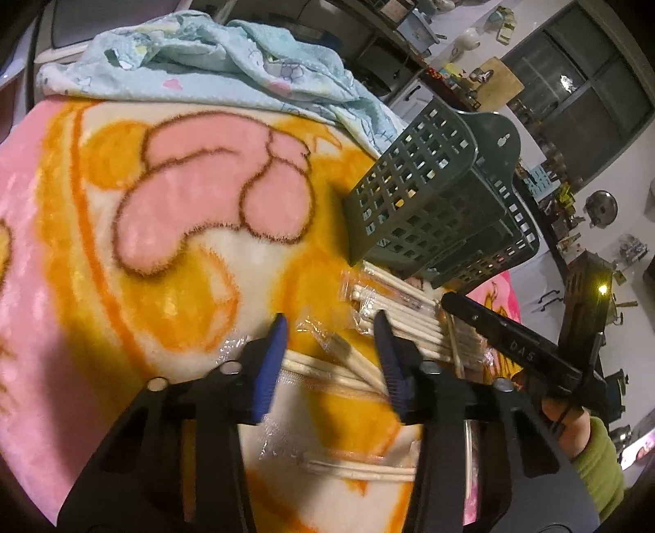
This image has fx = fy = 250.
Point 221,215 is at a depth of 14.1 cm.
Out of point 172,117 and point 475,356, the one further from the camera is point 475,356.
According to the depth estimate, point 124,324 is 8.4 cm from the camera.
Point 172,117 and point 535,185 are 204.0 cm apart.
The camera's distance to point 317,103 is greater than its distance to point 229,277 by 14.4 cm.
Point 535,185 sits 130.4 cm from the camera.
